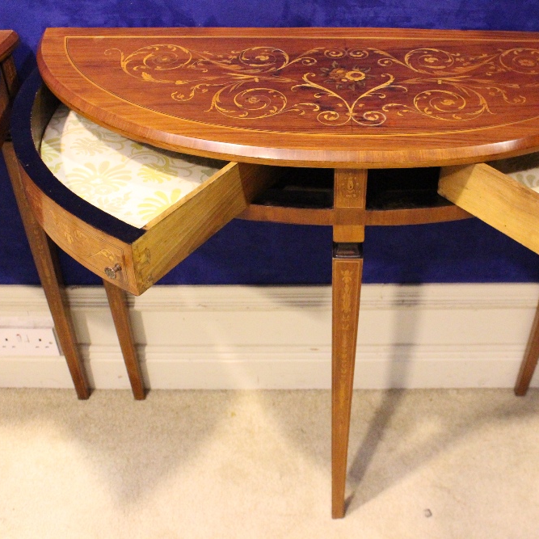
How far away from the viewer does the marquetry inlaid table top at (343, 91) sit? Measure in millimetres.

1599 mm.

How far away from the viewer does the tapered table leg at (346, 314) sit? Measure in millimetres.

1692 mm.

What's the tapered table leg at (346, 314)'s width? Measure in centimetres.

3.7 cm.

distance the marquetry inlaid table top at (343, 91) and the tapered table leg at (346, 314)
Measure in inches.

14.7 in.

